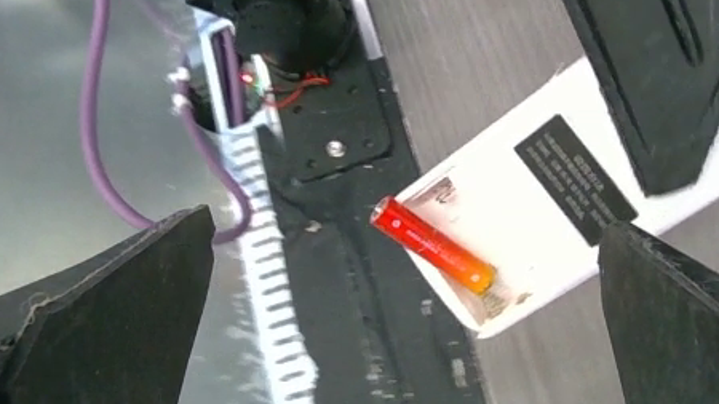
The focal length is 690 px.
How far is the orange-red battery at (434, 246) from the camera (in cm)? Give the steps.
True size ≈ 4.3 cm
Opposite edges: (375, 207), (492, 285)
Size in the image = sqrt((492 - 375)^2 + (285 - 207)^2) = 141 px
Distance = focal length * true size / size in the image = 690 * 4.3 / 141 = 21.0 cm
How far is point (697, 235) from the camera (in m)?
0.397
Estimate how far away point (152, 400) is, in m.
0.117
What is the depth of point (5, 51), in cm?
55.3
